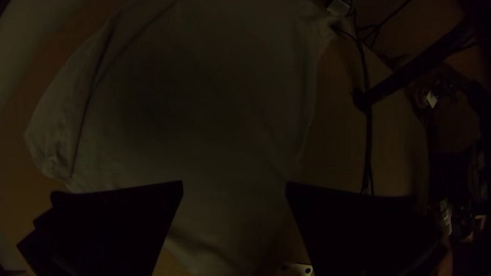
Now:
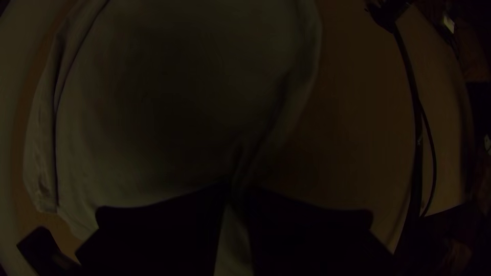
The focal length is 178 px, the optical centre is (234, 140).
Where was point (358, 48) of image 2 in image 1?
[334, 124]
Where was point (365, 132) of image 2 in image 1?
[323, 179]
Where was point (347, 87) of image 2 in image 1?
[318, 150]
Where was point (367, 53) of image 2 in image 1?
[339, 129]
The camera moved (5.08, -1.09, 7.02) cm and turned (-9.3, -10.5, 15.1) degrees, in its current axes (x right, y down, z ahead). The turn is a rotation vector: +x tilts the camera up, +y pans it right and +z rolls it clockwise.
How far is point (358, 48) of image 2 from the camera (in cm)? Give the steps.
Match in image 1: (334, 124)
Lens distortion: too large to triangulate
Depth ≈ 12.3 cm
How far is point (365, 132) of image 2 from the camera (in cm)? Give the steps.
Match in image 1: (323, 179)
Lens distortion: too large to triangulate
Depth ≈ 11.2 cm
